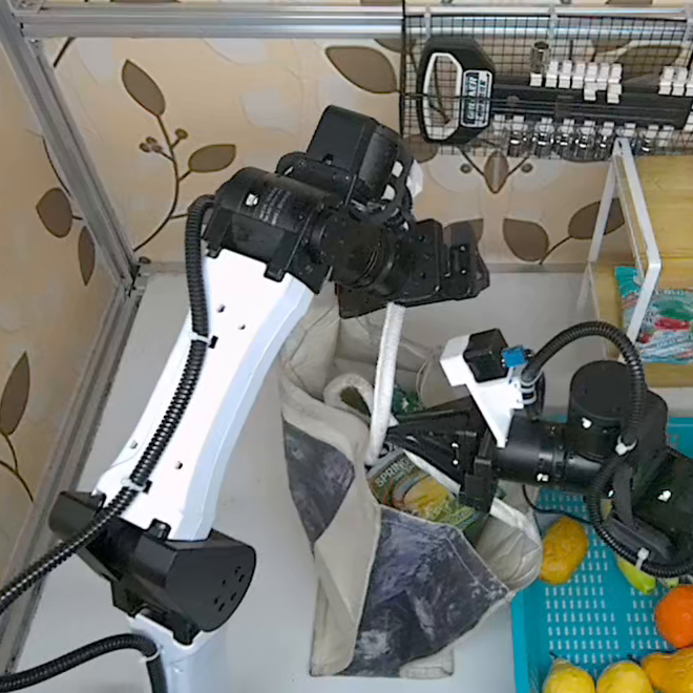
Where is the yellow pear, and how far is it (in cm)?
(692, 678), 78.1 cm
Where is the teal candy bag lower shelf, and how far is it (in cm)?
(679, 327), 91.0 cm
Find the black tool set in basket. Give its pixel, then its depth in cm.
(565, 110), 85.2 cm
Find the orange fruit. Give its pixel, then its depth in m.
(689, 616), 0.821 m
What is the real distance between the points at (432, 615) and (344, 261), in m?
0.401
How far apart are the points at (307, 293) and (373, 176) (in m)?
0.113
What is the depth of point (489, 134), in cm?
88.0
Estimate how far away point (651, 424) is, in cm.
55.5
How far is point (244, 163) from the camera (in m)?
1.110
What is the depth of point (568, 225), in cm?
120.2
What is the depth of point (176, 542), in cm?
46.6
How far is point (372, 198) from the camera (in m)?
0.576
